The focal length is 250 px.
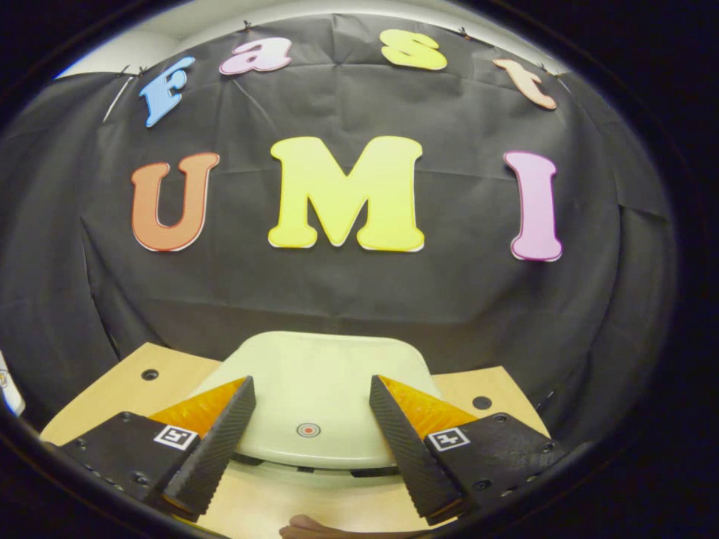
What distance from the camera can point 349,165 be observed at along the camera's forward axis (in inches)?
19.07

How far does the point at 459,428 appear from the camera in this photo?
69 mm

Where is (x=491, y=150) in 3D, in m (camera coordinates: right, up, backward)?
(0.331, 0.318, -0.437)

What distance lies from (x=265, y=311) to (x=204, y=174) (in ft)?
1.438

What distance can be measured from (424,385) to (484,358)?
0.518 metres

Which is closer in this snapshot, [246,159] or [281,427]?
[281,427]

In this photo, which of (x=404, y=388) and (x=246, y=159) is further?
(x=246, y=159)

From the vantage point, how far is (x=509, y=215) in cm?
46.0

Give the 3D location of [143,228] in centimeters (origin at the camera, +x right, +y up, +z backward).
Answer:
(-60.1, 14.3, -46.3)

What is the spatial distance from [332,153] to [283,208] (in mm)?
183

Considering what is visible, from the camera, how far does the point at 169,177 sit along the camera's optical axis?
454 millimetres

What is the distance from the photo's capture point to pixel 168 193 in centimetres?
46.3

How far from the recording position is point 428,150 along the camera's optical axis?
1.529 feet

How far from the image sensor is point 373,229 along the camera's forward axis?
514 mm

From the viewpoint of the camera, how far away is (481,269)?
1.650 ft

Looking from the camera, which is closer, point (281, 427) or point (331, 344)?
point (281, 427)

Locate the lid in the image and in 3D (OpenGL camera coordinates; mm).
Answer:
(314,397), at (-31, -113, -161)

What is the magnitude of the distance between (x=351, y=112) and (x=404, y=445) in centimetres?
63.0
